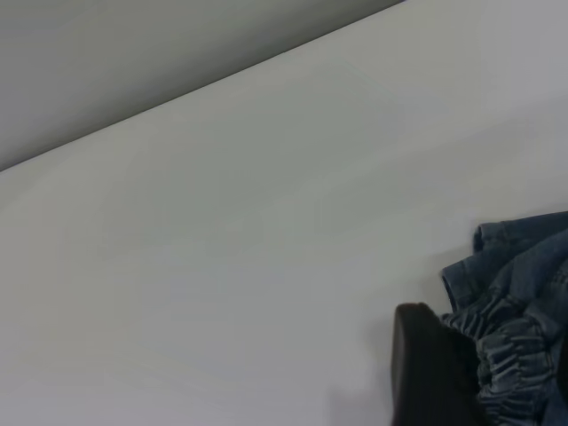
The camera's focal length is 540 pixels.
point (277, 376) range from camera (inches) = 16.3
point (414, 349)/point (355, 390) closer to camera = point (414, 349)
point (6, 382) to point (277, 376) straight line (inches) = 9.3
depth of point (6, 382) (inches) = 18.3
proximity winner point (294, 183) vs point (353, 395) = point (353, 395)
